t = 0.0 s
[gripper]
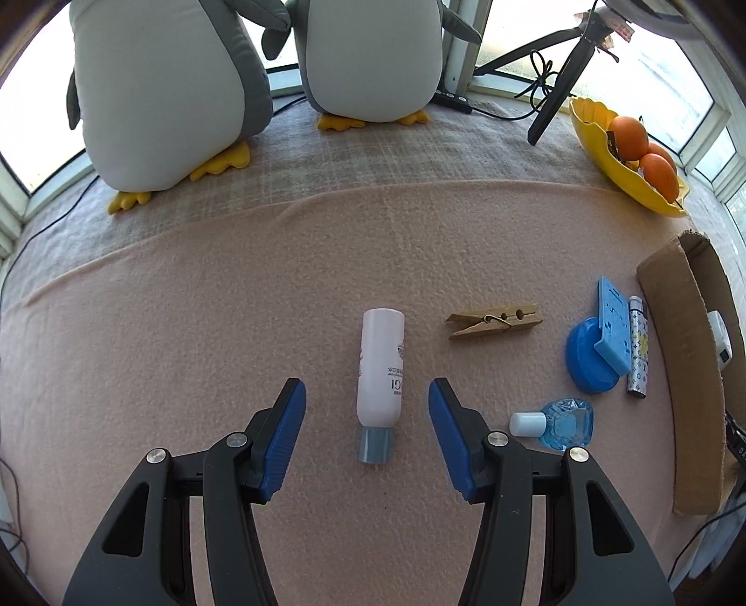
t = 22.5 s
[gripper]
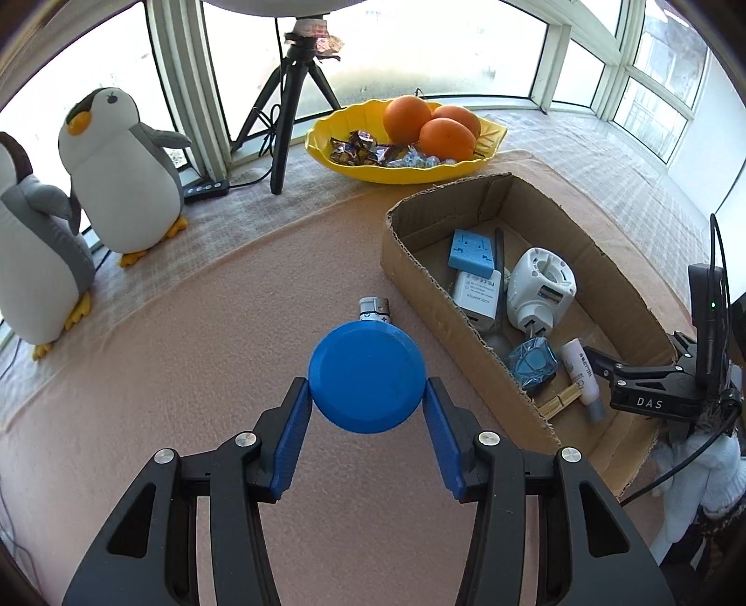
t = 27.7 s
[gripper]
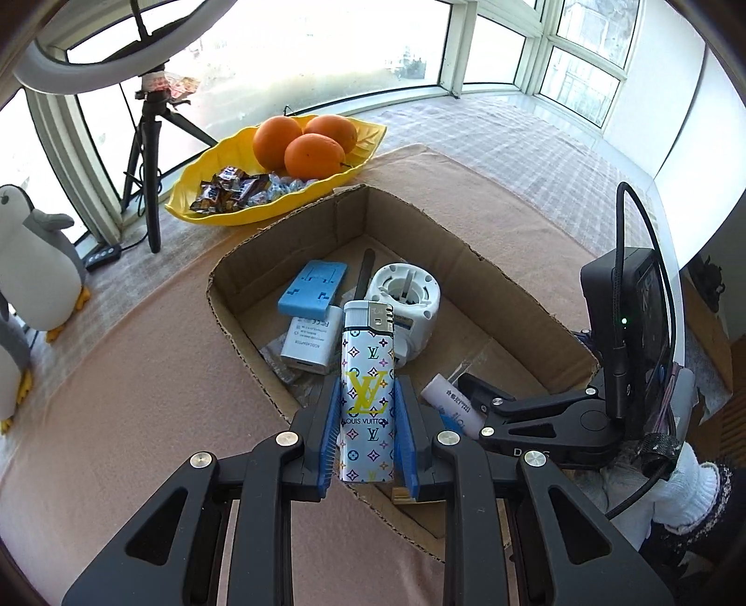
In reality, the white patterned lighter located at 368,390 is 0.021 m wide.
